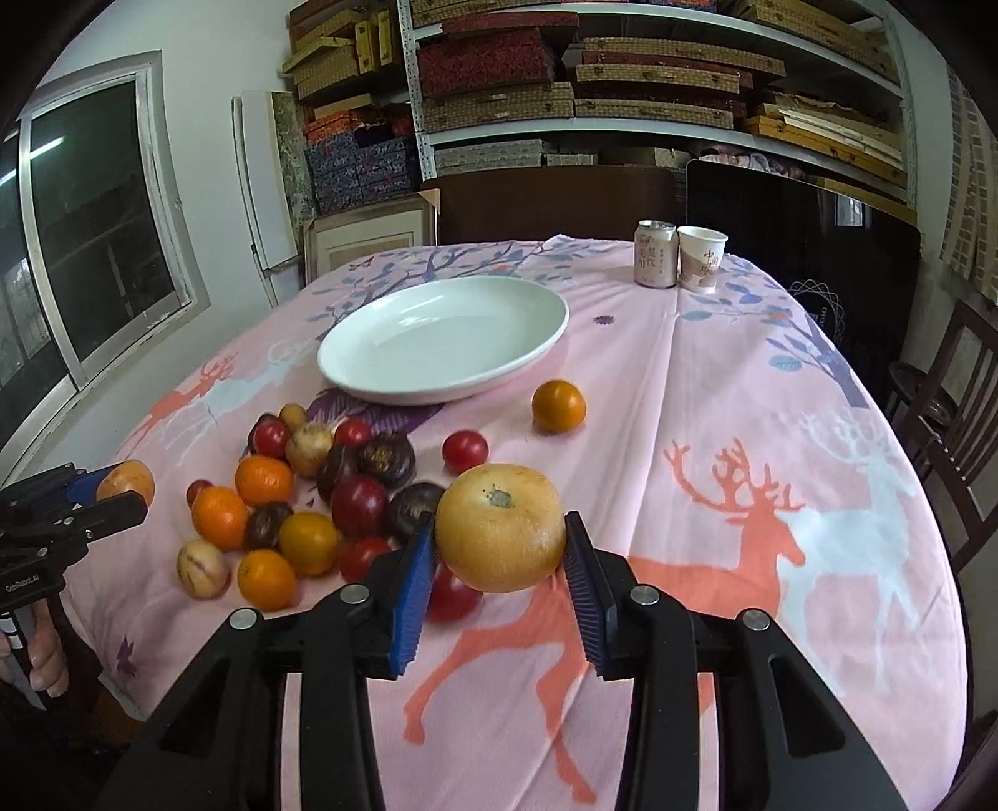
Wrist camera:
Q1. If the right half of the photo were blacked out, could you still see the paper cup?
A1. no

Q2. Which way, right or left in the camera's view, would the round yellow fruit at (x=500, y=528) move if kicked on the side turned toward the paper cup?
A2. left

